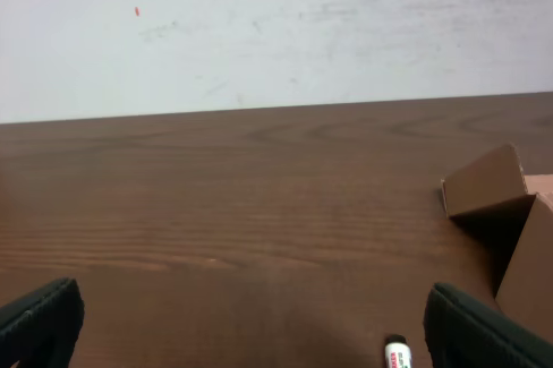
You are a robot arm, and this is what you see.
**Question:** In the gripper's own frame, what is the left/right and up/down move toward the marker at pixel x=397, y=347 (cm)? Answer in JSON. Use signs: + is right and up.
**Answer:** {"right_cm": 9.7, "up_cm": -13.6}

**Question:** Tell me whether the jaws would still fall short of the marker at pixel x=397, y=347 once pushed 4.9 centimeters along their axis. Answer in JSON.
**Answer:** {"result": true}

